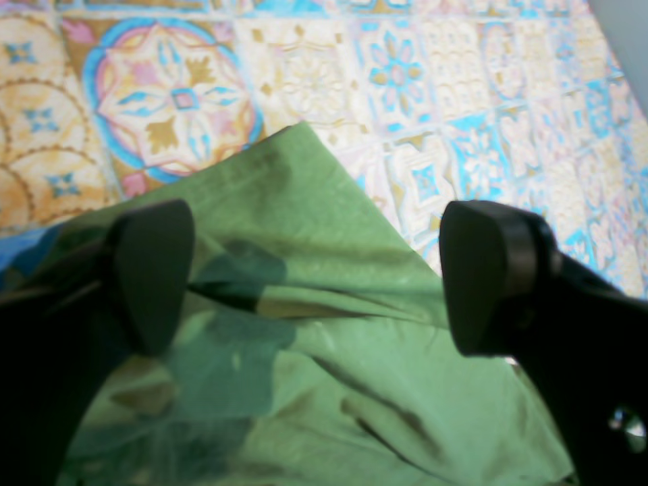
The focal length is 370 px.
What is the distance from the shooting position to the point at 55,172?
0.161m

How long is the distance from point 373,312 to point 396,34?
22.7 centimetres

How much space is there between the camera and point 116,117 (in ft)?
0.578

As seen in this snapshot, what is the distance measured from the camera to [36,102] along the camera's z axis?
0.159 meters

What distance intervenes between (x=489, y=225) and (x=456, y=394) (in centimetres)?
20.0

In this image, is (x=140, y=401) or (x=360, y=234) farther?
(x=360, y=234)

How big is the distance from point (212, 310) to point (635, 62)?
77.0 centimetres

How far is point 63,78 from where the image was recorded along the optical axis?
0.543 feet

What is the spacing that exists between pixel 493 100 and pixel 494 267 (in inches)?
14.23

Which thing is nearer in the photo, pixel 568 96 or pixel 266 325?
pixel 266 325

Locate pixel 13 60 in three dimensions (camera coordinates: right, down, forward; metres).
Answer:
(-0.131, -0.077, 0.156)

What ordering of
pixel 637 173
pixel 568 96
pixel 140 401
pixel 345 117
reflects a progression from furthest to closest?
pixel 637 173 → pixel 568 96 → pixel 345 117 → pixel 140 401

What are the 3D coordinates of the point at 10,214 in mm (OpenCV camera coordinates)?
(-129, -12, 151)

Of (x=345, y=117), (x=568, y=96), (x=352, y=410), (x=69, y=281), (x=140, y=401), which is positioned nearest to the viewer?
(x=69, y=281)

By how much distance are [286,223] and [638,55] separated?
0.697m

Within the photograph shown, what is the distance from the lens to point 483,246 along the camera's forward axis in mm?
77

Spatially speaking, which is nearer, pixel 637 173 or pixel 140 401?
pixel 140 401

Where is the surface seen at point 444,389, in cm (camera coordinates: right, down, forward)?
(7.7, 9.4, 23.2)

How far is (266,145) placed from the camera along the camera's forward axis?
21.3 centimetres

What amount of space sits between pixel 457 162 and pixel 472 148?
0.098 feet

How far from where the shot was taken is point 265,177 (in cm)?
21.0

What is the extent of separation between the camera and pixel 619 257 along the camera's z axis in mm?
552

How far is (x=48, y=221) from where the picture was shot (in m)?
0.158
